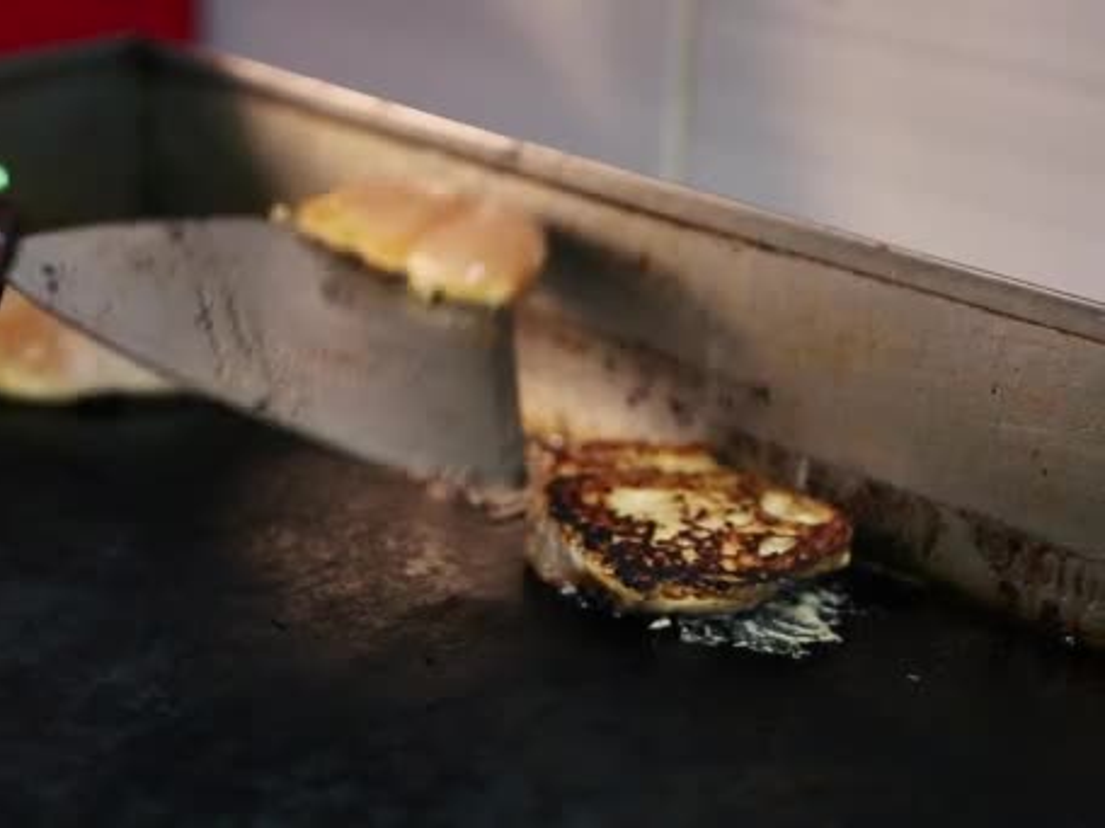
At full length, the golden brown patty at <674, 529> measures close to eight centimetres.
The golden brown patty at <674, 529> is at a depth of seventy-one centimetres.
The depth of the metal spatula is seventy-five centimetres.
